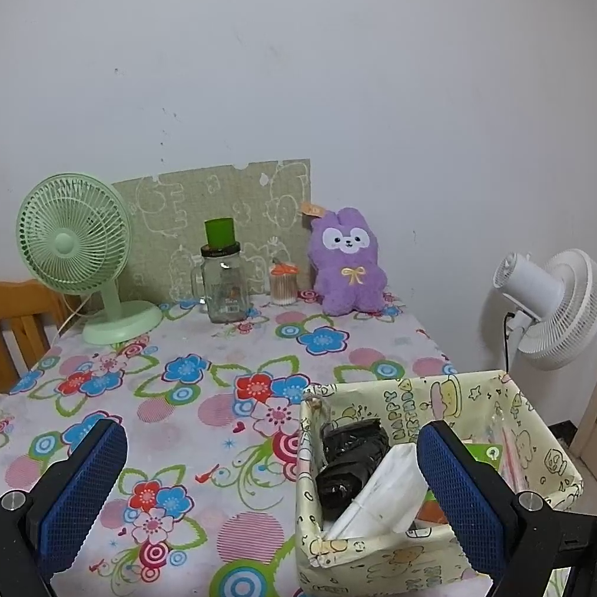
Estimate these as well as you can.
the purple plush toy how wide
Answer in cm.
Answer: 12.1
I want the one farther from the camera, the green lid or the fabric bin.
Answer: green lid
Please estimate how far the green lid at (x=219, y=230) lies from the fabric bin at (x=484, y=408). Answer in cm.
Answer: 49.4
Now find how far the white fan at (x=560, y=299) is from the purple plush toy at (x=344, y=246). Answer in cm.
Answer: 49.4
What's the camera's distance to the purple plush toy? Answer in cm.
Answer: 65.5
